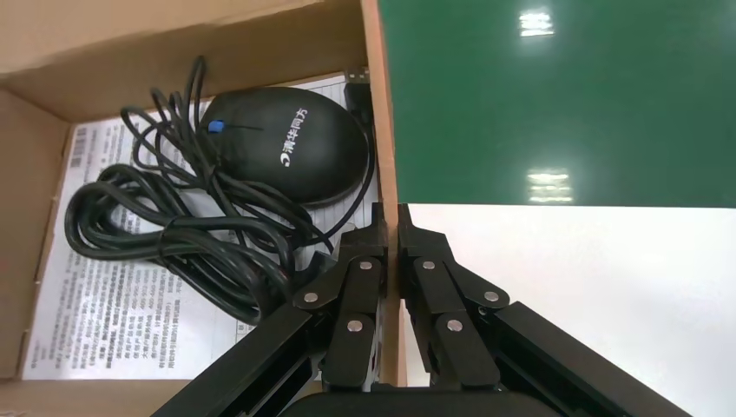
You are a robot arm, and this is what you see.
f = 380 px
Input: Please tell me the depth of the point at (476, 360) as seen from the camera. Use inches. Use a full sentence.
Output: The distance from the camera to the point at (476, 360) is 3.1 inches.
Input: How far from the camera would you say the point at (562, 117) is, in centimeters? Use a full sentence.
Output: The point at (562, 117) has a depth from the camera of 34.0 centimeters.
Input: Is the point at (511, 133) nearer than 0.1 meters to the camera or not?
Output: nope
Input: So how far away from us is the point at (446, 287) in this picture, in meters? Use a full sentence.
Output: The camera is separated from the point at (446, 287) by 0.104 meters.
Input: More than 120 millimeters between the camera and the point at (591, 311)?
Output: yep
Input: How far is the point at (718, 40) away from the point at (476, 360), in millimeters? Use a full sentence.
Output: From the point at (718, 40) to the point at (476, 360) it is 412 millimeters.
